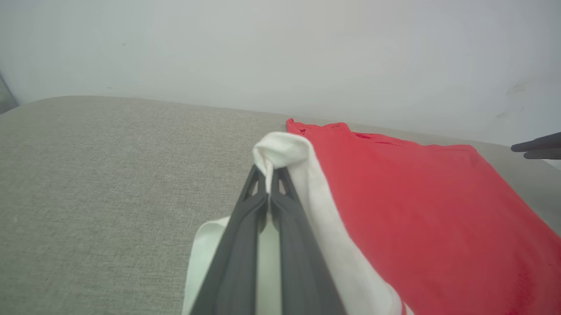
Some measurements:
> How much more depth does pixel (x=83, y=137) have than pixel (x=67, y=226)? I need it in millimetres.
93 mm.
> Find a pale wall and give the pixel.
(x=262, y=52)
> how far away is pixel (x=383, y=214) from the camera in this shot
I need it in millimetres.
232 mm.
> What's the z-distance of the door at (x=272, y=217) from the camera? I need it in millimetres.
Can't see any door.
